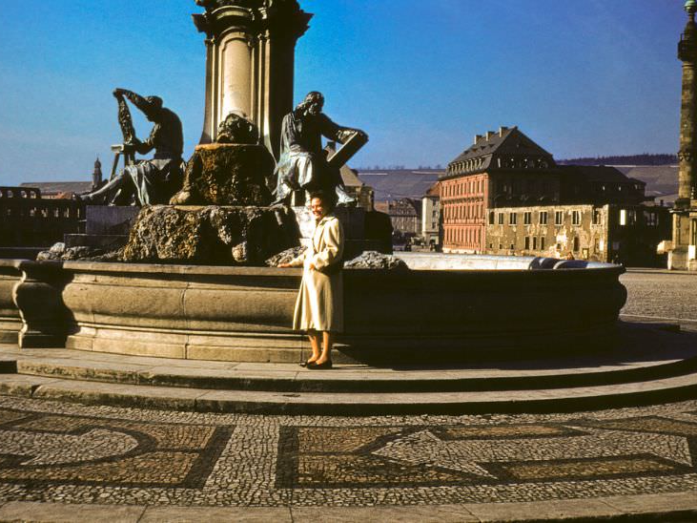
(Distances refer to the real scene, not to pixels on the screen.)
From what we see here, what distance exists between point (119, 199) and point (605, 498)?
10415 mm

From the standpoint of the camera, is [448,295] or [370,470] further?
[448,295]

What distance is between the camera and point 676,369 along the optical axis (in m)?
8.10

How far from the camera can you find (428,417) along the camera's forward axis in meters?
6.20

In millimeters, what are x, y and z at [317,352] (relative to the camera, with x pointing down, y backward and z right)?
(802, -7075, -278)

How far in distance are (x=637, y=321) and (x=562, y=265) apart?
2434mm

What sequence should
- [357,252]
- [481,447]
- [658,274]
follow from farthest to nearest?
1. [658,274]
2. [357,252]
3. [481,447]

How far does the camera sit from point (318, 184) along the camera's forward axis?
11.4m

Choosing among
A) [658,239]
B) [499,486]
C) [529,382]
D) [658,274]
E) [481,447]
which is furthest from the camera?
[658,239]

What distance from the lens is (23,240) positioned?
232ft

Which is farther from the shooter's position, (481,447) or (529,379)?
(529,379)

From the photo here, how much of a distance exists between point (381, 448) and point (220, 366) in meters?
2.28

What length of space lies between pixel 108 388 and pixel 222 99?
28.1 ft

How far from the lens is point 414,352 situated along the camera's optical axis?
7.50 m

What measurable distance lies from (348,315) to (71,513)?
3.76m

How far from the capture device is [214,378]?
6569mm

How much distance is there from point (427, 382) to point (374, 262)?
1932 millimetres

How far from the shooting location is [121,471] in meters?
4.57

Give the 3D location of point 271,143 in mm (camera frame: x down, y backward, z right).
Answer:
(-2029, -13820, -1331)

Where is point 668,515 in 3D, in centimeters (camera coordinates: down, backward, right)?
(130, -411, 163)

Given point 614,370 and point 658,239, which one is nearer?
point 614,370

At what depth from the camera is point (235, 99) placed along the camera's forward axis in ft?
45.8

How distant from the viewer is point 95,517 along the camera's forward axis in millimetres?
3800
